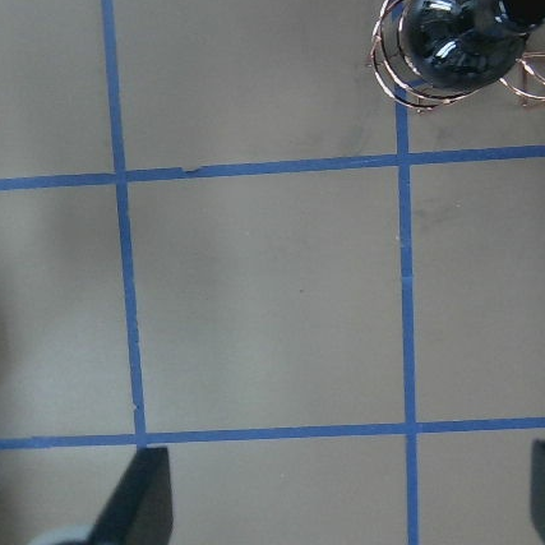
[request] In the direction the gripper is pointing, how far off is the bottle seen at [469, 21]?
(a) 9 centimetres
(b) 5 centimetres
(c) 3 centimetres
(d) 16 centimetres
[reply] (d) 16 centimetres
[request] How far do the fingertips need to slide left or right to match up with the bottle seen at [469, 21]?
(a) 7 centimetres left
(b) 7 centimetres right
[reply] (b) 7 centimetres right
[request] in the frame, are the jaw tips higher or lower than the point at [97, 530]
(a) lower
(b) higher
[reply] (b) higher
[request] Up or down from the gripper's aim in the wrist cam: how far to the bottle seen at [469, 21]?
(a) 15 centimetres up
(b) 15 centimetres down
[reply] (a) 15 centimetres up
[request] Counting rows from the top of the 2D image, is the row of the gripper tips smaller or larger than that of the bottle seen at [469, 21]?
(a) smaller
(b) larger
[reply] (b) larger
